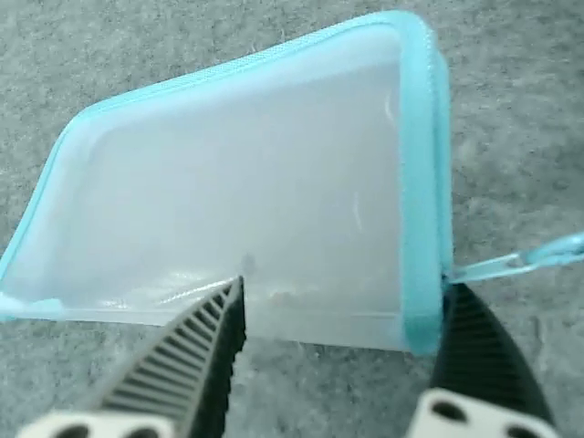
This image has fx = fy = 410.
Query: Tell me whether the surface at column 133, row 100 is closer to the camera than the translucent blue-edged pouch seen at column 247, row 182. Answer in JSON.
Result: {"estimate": false}
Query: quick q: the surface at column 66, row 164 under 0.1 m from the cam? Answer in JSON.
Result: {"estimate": false}
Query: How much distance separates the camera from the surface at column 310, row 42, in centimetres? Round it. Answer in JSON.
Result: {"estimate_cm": 22}
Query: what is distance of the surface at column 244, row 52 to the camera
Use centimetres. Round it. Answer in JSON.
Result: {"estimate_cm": 24}
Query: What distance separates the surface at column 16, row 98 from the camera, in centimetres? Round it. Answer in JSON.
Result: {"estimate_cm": 26}
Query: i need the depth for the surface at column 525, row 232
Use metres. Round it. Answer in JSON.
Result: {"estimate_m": 0.18}
